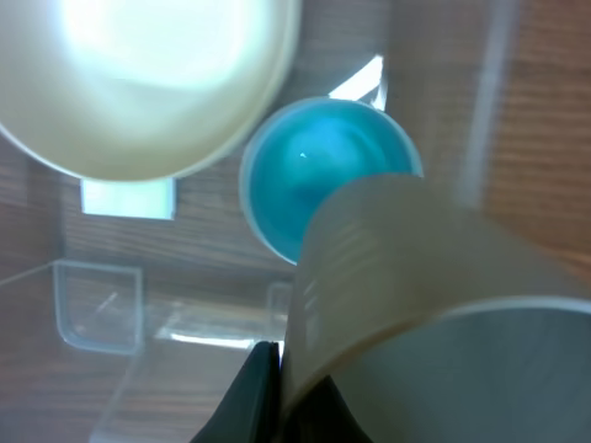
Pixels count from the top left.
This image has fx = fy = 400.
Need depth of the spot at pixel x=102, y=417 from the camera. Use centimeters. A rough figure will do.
35 centimeters

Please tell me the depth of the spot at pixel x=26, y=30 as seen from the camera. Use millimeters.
211 millimeters

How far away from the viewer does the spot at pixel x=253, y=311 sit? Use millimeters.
313 millimeters

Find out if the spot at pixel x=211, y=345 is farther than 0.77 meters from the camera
no

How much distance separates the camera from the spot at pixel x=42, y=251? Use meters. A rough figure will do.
0.31 meters

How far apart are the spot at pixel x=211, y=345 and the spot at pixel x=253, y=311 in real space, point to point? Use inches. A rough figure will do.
2 inches

